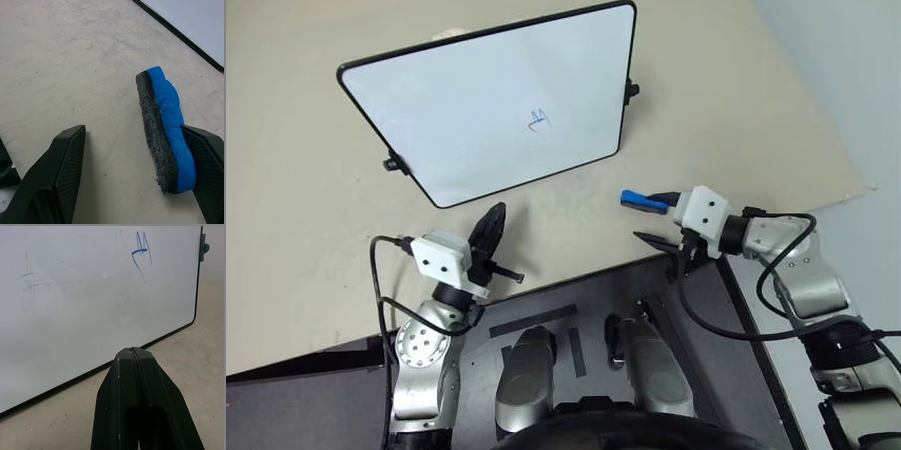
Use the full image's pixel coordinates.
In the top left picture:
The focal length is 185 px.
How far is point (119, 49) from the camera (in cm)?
16.3
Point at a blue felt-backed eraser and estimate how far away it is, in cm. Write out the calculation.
Pixel: (167, 128)
Endpoints: (150, 68), (180, 192)
Span in pixels = sqrt((180 - 150)^2 + (192 - 68)^2) = 128 px
Actual span: about 7.1 cm
Distance from the camera = focal length * actual span / span in pixels = 185 * 7.1 / 128 = 10.3 cm
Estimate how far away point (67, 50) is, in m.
0.151
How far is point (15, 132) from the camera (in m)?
0.105
